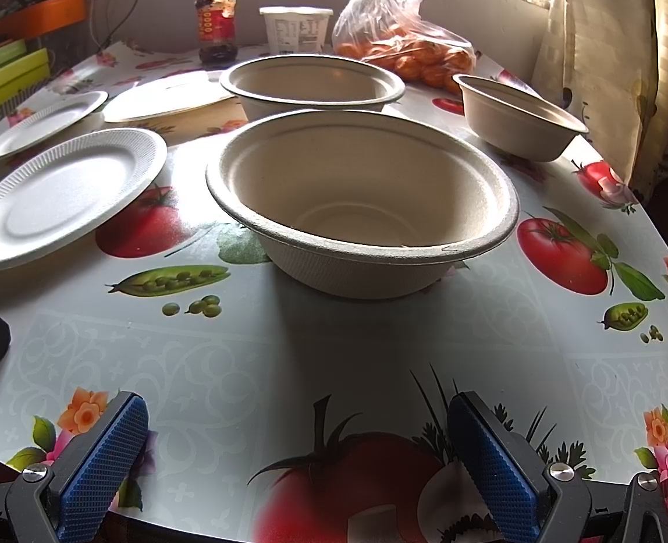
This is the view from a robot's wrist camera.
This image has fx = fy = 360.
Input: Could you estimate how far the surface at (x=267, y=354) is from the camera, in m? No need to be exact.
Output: About 0.13m.
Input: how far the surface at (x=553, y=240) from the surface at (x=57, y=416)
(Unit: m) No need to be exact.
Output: About 0.27m.
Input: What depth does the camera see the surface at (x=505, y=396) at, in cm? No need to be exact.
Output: About 12cm.
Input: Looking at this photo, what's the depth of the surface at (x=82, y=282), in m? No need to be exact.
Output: About 0.14m.
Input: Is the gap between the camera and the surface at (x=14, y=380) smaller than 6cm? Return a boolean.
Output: False
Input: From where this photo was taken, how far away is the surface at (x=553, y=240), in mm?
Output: About 197mm.
